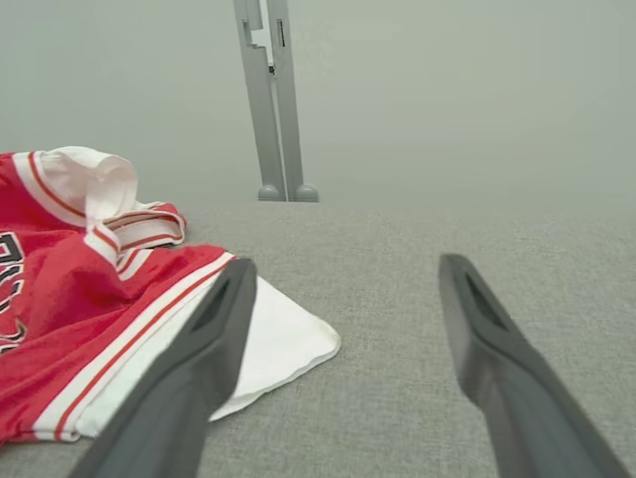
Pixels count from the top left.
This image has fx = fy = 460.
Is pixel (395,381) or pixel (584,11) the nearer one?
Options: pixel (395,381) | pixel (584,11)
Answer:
pixel (395,381)
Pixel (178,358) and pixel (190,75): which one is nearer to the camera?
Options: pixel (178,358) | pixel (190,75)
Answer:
pixel (178,358)
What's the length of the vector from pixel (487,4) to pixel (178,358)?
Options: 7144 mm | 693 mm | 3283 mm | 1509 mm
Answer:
693 mm
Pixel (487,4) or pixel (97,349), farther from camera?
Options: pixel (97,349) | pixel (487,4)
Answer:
pixel (487,4)
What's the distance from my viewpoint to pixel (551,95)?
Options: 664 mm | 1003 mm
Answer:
664 mm
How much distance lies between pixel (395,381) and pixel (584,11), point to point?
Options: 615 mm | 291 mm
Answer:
615 mm
